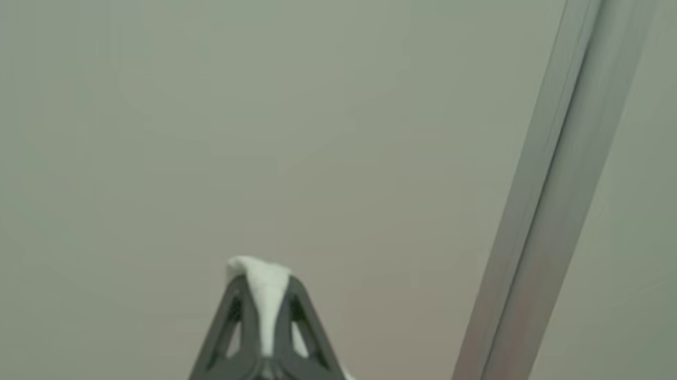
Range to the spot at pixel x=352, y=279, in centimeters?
40.3

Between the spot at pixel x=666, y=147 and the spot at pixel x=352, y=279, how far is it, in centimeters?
27.9

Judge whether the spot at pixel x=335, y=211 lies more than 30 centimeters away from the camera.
Yes

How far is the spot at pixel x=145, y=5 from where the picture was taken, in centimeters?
34.6

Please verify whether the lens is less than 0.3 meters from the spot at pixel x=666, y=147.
No

